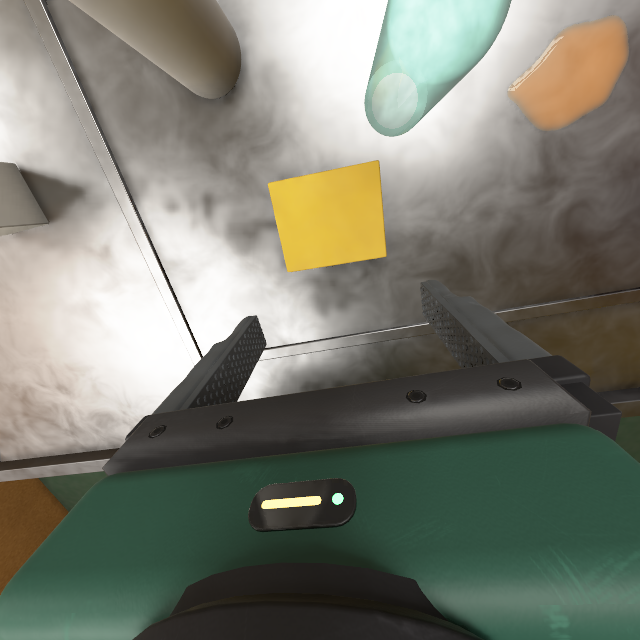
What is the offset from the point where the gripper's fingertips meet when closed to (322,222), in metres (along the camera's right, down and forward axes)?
(-0.010, -0.106, 0.119)

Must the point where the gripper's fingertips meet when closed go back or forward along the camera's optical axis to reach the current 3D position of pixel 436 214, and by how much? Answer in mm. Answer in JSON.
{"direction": "forward", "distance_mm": 131}

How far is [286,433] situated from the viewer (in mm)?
64

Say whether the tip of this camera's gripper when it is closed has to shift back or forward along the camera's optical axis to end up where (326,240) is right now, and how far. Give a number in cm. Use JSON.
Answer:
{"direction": "forward", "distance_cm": 12.6}

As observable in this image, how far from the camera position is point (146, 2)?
155 millimetres

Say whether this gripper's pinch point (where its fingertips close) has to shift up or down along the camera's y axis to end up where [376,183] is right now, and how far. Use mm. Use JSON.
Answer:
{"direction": "up", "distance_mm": 140}

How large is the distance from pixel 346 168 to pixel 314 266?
108 millimetres

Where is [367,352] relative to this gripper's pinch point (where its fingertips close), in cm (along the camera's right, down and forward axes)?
(5.7, 5.1, 21.1)

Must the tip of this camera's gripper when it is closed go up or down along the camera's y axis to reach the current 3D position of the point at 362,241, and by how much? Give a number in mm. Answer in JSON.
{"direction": "up", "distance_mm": 86}

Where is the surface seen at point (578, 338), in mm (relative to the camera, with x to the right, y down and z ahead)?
(350, 25, 366)

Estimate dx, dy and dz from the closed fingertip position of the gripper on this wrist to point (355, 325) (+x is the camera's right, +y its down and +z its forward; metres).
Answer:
(0.037, 0.011, 0.195)

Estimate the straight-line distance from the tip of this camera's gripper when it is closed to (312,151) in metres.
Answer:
0.216

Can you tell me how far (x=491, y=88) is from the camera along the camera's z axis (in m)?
0.267

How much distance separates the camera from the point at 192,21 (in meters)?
0.188

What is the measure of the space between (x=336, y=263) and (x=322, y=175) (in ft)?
0.309

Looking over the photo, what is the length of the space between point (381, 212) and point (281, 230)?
11.3 cm

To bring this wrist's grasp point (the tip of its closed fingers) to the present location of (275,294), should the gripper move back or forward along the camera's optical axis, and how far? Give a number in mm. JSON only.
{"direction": "forward", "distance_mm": 184}

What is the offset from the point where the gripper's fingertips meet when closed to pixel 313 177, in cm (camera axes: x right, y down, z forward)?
(-1.9, -14.8, 10.1)

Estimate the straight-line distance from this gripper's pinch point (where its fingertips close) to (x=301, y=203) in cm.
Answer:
17.1

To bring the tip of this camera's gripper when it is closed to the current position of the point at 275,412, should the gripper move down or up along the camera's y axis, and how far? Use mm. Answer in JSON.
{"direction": "down", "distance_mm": 28}
